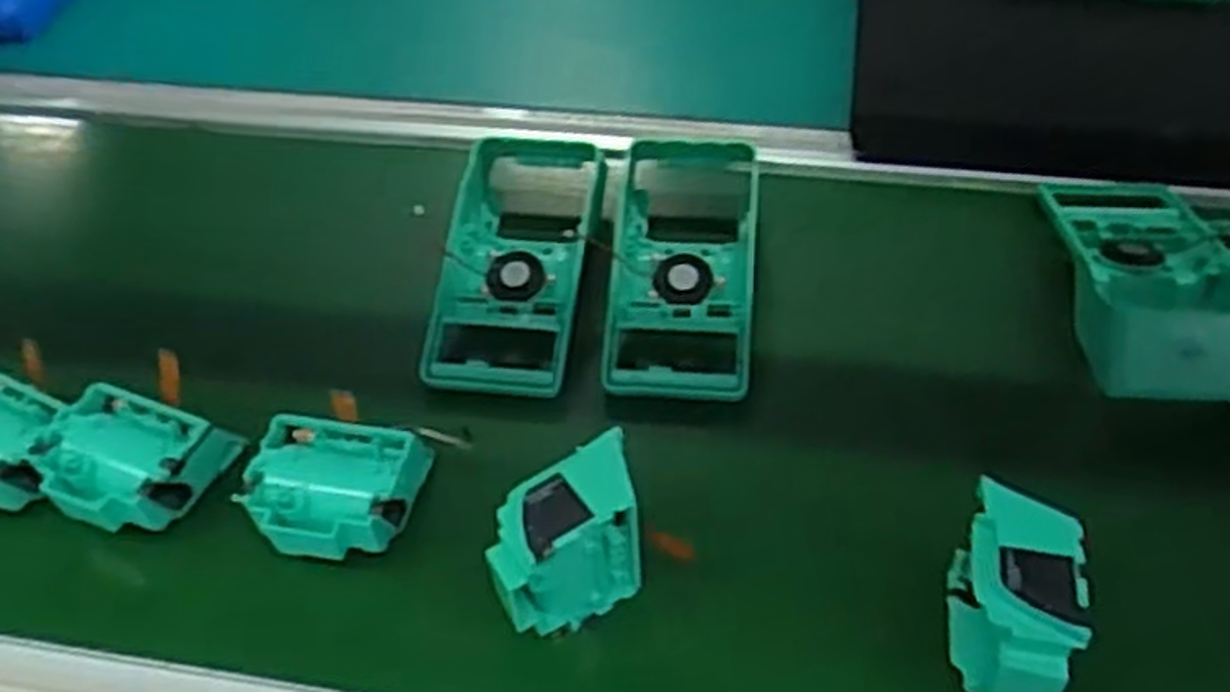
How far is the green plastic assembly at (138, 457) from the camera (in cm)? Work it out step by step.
Edges: (42, 433), (205, 493)
Physical size ≈ 8.8 cm
Size in the image = √((205 − 42)² + (493 − 433)²) = 174 px
Focal length ≈ 1090 px
Distance from the camera = focal length × physical size ÷ size in the image = 1090 × 8.8 ÷ 174 = 55.1 cm
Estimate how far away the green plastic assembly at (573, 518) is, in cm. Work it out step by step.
Edges: (577, 447), (576, 630)
Physical size ≈ 8.2 cm
Size in the image = √((577 − 576)² + (630 − 447)²) = 183 px
Distance from the camera = focal length × physical size ÷ size in the image = 1090 × 8.2 ÷ 183 = 48.8 cm
